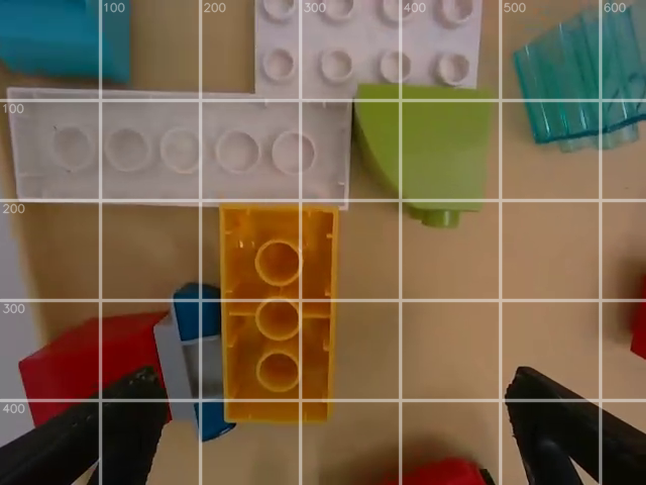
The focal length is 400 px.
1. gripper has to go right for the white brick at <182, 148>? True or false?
False
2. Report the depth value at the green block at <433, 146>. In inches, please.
4 in from the camera.
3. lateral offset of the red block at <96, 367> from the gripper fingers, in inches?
Something like 3 in left.
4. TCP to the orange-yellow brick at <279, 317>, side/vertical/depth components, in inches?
1 in left, 0 in up and 1 in forward.
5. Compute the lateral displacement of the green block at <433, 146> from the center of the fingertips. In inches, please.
About 1 in right, I think.
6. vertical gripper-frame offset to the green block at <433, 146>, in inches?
I'd say 2 in up.
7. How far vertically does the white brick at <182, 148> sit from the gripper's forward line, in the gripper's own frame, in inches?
Looks like 2 in up.
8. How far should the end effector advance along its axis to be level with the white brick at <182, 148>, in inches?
Around 2 in to go.
